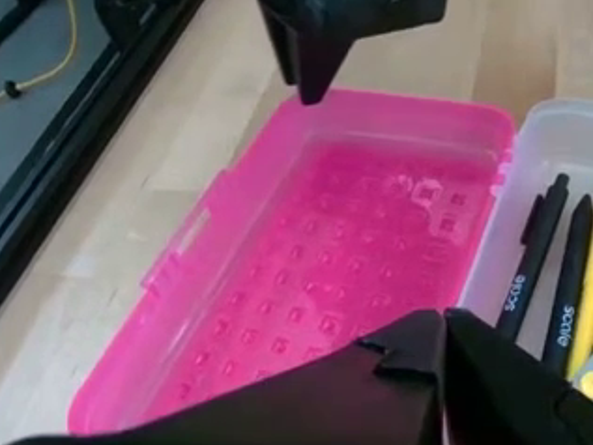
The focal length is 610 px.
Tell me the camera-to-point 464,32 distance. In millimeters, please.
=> 399 millimetres
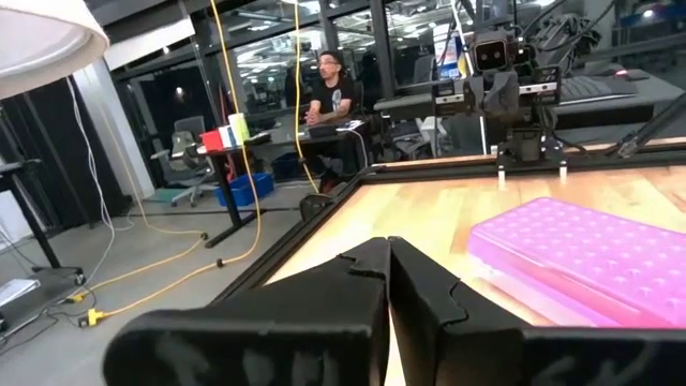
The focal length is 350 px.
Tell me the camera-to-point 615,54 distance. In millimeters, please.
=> 2992 millimetres
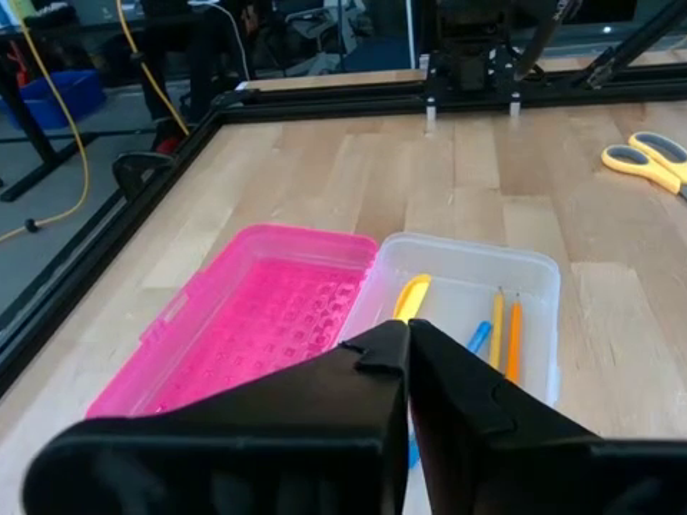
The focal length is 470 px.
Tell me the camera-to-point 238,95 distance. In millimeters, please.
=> 731 millimetres
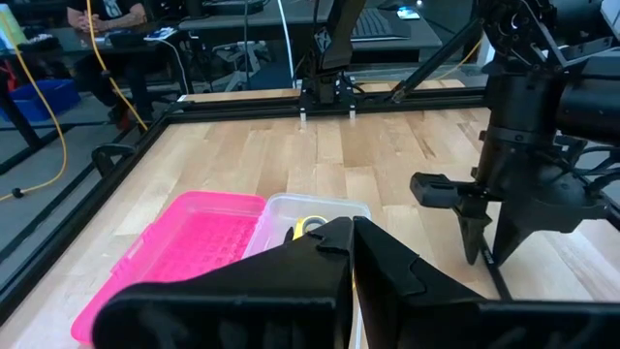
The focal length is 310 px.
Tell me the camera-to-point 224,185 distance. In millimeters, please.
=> 512 millimetres
